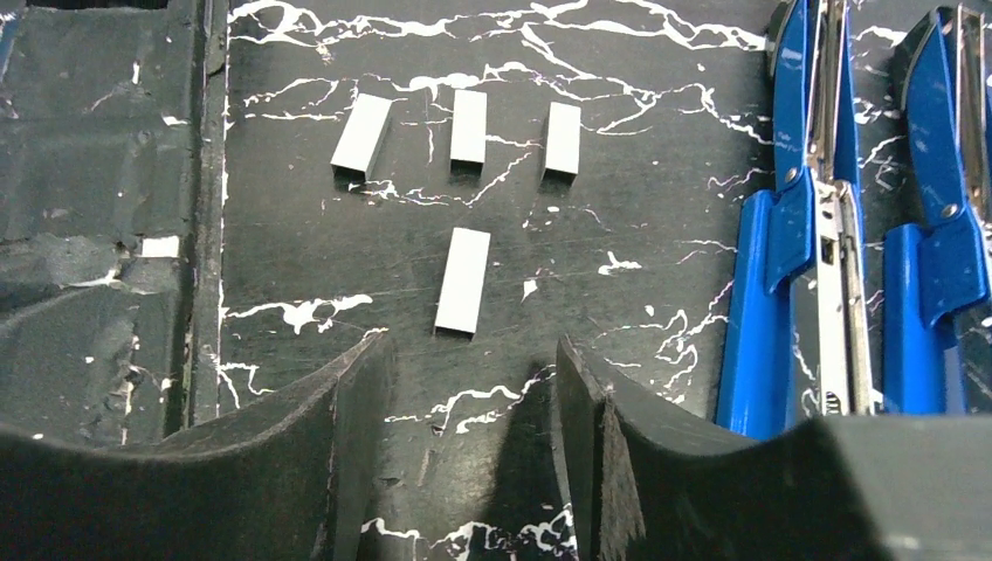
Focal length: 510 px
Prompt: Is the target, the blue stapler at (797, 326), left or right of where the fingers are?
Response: right

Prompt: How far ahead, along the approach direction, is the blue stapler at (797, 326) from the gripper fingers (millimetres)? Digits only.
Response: 8

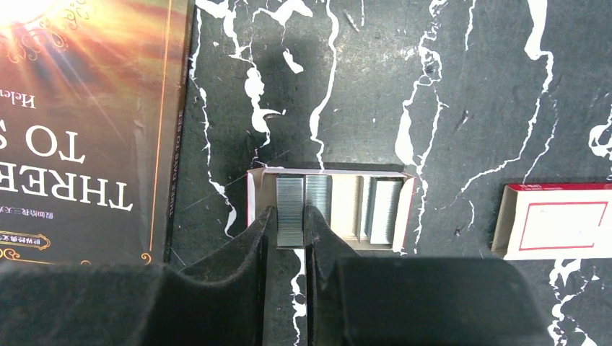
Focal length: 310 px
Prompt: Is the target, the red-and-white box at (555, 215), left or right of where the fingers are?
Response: right

